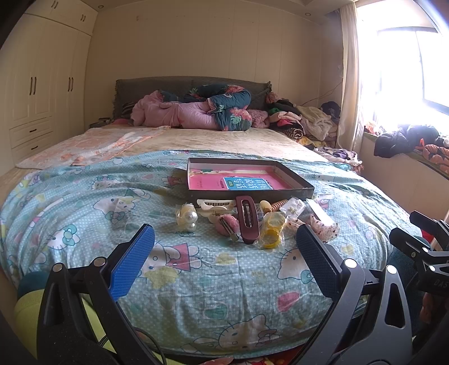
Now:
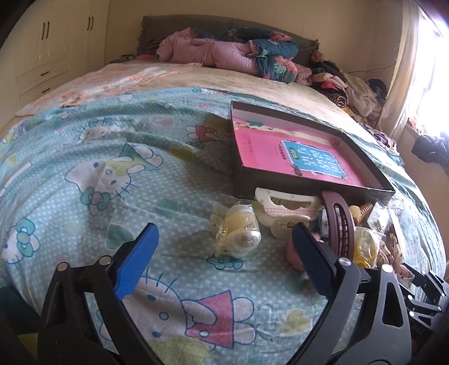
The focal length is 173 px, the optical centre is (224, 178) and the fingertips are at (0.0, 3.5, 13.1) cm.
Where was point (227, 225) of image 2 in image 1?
[181, 212]
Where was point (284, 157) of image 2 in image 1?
[223, 186]
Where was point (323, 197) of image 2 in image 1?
[236, 199]
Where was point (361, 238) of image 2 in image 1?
[270, 217]
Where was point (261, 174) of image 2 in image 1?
[200, 192]
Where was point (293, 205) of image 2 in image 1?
[218, 205]
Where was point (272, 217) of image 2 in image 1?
[206, 211]
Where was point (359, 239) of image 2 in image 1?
[269, 218]
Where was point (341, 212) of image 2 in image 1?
[248, 204]
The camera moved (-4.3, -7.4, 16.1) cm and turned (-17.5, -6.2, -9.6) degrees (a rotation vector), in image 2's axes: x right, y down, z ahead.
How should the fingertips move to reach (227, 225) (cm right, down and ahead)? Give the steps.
Match in image 1: (181, 212)
Lens distortion: small
With the camera's turn undone = (181, 212) rotated by (17.5, 6.2, 9.6) degrees = (200, 153)
Parallax in y = 153 - 225 = -72 px
Pixels from centre = 153 - 178 = -25 px
Depth = (focal length * move down - pixels from centre * move ahead) / parallax = (173 * (-7.4) - (-25) * 16.1) / (-72) = (-1280.2 - (-402.5)) / (-72) = -877.7 / (-72) = 12.2 cm
Right of the camera = (x - centre x) * depth / focal length = (227 - 224) * 12.2 / 173 = 0.2 cm
Down from the camera = (y - centre y) * depth / focal length = (225 - 178) * 12.2 / 173 = 3.3 cm
From the fingertips = (right, down, depth) - fingertips = (0.2, 3.3, 12.2) - (0.0, 3.5, 13.1) = (0.2, -0.2, -0.9) cm
Would the fingertips close on that exact spot? yes
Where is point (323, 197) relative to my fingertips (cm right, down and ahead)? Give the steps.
Match in image 1: (236, 199)
Lens distortion: too large to triangulate
Estimated depth: about 15.9 cm
Right of the camera: about 10.3 cm
Down from the camera: about 2.0 cm
From the fingertips = (right, down, depth) - fingertips = (10.3, 2.0, 15.9) - (0.0, 3.5, 13.1) = (10.3, -1.5, 2.8) cm
Would the fingertips close on that exact spot? no
